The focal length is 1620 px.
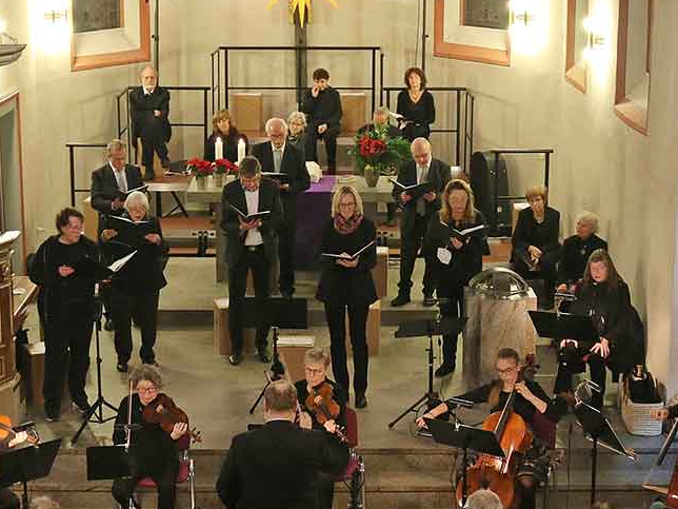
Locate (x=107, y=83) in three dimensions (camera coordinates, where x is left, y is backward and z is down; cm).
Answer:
(244, -1709, -180)

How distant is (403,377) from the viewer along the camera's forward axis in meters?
12.5

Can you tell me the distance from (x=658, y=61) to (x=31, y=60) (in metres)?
6.35

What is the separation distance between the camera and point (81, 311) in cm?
1122

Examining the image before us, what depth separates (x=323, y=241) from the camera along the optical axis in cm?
1134

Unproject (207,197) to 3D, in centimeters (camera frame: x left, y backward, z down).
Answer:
(112, -1386, -49)

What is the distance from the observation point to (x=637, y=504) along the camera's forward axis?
34.8ft

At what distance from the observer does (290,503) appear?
785cm

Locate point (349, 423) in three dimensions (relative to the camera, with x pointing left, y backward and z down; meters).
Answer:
(-0.06, -9.28, 0.97)

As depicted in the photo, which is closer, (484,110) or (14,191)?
(14,191)

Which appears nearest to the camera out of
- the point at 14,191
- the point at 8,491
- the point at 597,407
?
the point at 8,491

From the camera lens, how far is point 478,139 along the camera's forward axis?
17.5m

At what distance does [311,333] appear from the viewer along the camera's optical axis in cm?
1329

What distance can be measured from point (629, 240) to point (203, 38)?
24.0 ft

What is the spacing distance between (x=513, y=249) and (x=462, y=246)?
80 cm

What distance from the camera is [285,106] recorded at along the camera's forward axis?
733 inches

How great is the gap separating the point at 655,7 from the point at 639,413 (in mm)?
3011

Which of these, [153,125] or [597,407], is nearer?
[597,407]

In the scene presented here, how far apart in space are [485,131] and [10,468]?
987cm

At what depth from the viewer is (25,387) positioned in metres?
11.8

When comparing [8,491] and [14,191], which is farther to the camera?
[14,191]

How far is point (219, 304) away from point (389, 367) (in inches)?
56.4

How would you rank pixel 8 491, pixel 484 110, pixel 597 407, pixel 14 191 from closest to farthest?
1. pixel 8 491
2. pixel 597 407
3. pixel 14 191
4. pixel 484 110
